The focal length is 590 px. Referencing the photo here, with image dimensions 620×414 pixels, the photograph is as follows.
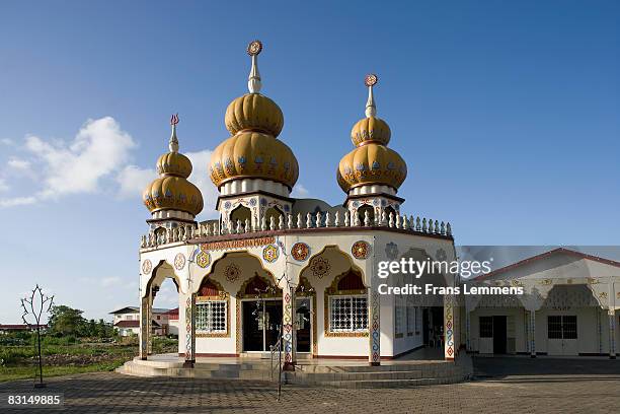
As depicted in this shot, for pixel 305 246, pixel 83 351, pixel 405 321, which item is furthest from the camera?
pixel 83 351

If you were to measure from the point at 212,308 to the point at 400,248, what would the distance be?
333 inches

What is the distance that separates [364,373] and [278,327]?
5416mm

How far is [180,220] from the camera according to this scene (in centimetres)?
2602

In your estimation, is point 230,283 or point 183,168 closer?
point 230,283

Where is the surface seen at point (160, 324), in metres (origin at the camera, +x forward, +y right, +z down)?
(73.44, -18.72, 14.66)

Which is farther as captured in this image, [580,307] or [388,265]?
[580,307]

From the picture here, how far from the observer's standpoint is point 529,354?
25.5m

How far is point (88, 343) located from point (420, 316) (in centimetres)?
3661

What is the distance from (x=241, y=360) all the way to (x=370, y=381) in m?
5.31

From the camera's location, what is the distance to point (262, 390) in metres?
15.8

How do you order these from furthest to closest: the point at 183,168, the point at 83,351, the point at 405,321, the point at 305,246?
1. the point at 83,351
2. the point at 183,168
3. the point at 405,321
4. the point at 305,246

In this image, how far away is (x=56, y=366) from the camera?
89.0 ft

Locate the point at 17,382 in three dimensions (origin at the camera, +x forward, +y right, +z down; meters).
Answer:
(19.14, -9.54, 5.71)

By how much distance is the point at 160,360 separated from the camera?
2130cm

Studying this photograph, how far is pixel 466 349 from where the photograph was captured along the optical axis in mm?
27094

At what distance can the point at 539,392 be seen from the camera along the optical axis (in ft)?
49.3

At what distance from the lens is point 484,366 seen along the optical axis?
2178 cm

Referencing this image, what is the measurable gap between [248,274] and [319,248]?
16.8 ft

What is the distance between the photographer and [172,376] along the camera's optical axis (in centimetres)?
1886

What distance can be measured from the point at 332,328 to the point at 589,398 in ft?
28.6

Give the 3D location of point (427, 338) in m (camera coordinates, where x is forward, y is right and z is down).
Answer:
(26.06, 5.20, 5.83)

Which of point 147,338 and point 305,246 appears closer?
point 305,246
